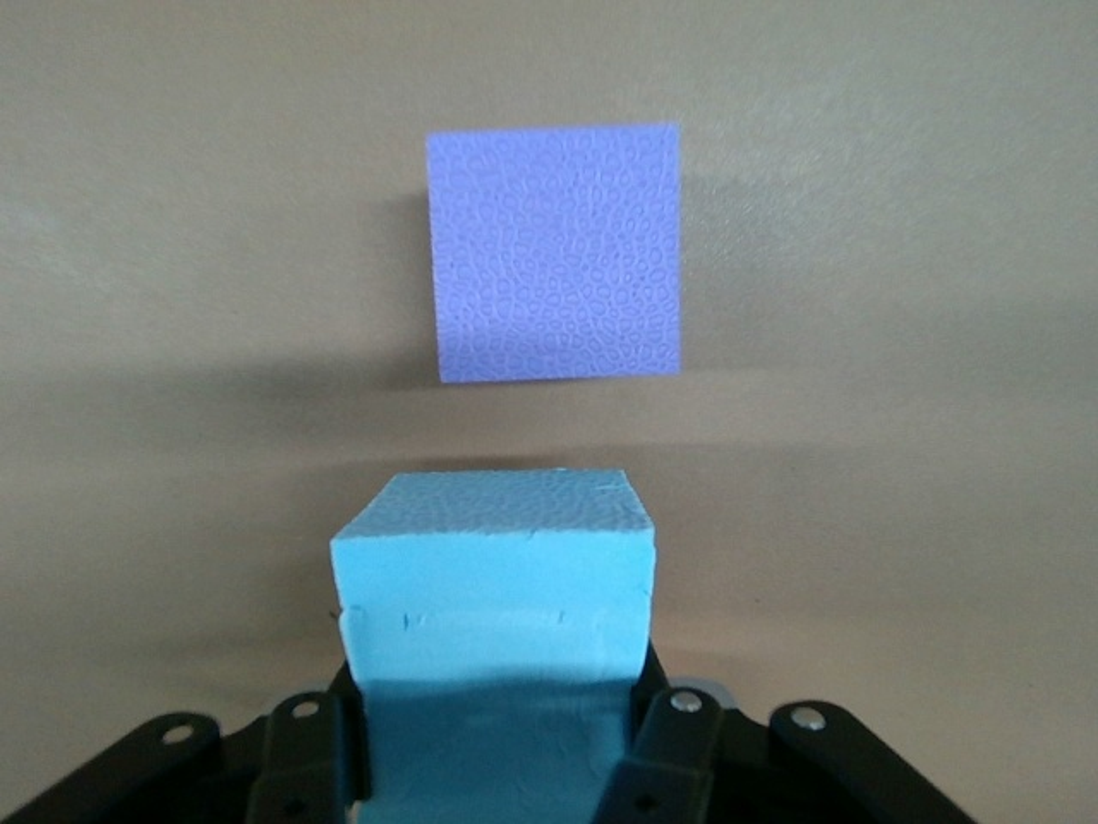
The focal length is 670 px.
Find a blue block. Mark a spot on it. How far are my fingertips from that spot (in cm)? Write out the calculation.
Where the fingertips would meet: pixel (509, 656), depth ≈ 16.4 cm
Blue block: pixel (493, 587), depth ≈ 11.4 cm
Ahead = object depth − fingertip depth = 11.4 − 16.4 = -5.0 cm
Right of the fingertips ≈ 0.0 cm
Down from the fingertips ≈ -3.0 cm
Total distance = √(ahead² + right² + down²) = √((-5.0)² + 0.0² + (-3.0)²) = 5.8 cm
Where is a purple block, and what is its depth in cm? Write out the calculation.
Location: (555, 222)
Edges: (552, 130), (561, 378)
Apparent size = √((561 − 552)² + (378 − 130)²) = 248 px
True size ≈ 5.4 cm
Distance from the camera = focal length × true size / apparent size = 670 × 5.4 / 248 = 14.6 cm
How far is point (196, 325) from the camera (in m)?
0.211
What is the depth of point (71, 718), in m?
0.234
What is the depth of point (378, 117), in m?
0.200
